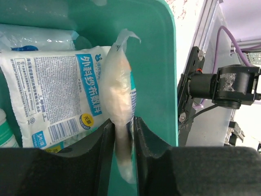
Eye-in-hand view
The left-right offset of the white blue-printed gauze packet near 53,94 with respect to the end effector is 6.5 centimeters to the left.
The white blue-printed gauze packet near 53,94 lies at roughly 14.6 centimeters from the camera.
